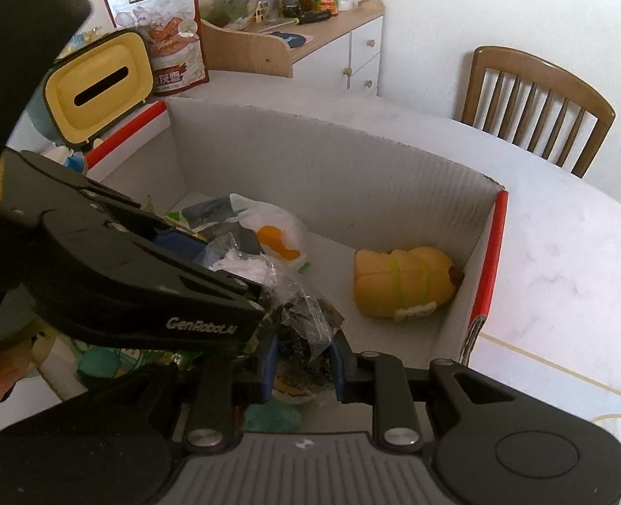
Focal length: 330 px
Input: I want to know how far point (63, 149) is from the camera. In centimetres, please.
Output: 35.7 cm.
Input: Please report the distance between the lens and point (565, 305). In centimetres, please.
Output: 24.1 cm.
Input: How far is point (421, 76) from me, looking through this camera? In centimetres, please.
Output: 95.3 cm.
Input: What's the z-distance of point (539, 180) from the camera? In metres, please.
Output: 0.346 m.
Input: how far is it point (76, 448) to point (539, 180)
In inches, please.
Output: 18.5 in.
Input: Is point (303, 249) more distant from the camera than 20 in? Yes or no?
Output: No.
